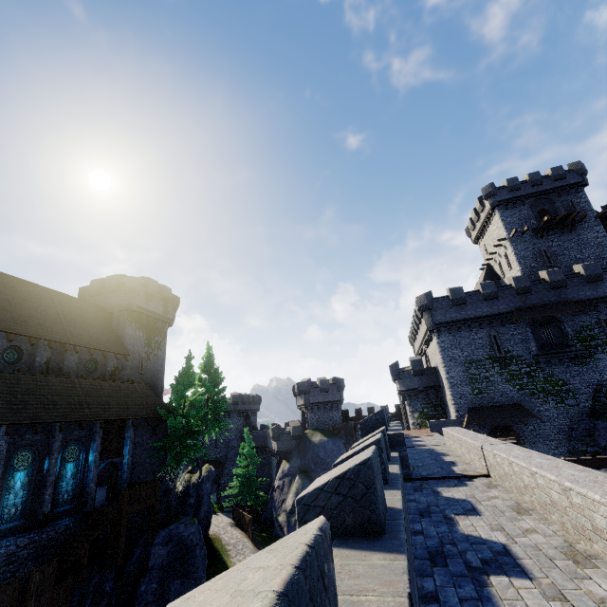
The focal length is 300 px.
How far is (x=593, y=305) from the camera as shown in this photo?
28.7 metres

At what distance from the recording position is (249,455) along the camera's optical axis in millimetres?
39656

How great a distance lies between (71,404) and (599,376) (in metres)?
43.1

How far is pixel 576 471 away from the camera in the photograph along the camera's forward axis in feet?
20.9

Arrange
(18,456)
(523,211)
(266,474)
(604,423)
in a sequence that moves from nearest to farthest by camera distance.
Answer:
(18,456) < (604,423) < (523,211) < (266,474)

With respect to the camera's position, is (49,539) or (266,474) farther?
(266,474)

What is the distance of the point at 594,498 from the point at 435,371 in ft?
105

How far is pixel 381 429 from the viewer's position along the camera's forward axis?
9.97 m

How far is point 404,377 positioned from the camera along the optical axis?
36750mm

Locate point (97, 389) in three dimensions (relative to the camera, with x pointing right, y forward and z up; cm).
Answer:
(-1650, 2428, -687)

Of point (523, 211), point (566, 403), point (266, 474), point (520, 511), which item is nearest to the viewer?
point (520, 511)

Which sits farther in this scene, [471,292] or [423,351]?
[423,351]

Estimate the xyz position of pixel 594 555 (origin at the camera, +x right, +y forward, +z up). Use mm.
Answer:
(4901, 5117, -4246)

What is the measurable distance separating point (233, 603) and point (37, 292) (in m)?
32.8

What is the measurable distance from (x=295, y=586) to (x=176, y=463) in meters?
28.1

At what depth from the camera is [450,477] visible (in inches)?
437

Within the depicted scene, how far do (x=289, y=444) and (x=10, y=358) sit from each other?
32.0 metres

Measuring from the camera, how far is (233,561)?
92.7 feet

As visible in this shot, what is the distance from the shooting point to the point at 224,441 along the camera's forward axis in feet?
177

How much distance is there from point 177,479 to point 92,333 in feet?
49.0

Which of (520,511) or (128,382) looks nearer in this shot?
(520,511)

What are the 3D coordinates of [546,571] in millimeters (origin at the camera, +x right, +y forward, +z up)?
(3854, 4809, -4245)

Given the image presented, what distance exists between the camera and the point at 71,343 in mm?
24391
